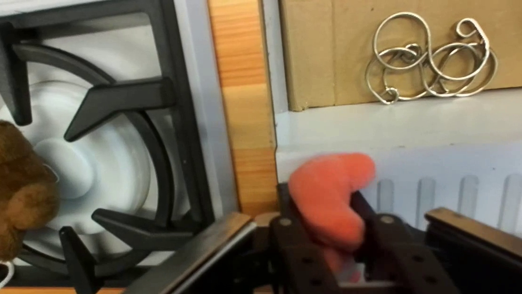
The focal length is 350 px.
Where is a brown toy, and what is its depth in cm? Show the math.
Location: (9, 180)
Endpoints: (10, 123), (10, 259)
Apparent span = 259 - 123 = 136 px
True span ~ 5.9 cm
Distance = focal length * true span / apparent span = 350 * 5.9 / 136 = 15.2 cm
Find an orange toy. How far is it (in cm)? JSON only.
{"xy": [333, 175], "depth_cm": 13.8}
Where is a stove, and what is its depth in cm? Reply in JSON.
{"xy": [92, 71], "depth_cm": 13.7}
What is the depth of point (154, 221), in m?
0.160
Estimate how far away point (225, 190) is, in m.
0.166
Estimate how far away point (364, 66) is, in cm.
22.7
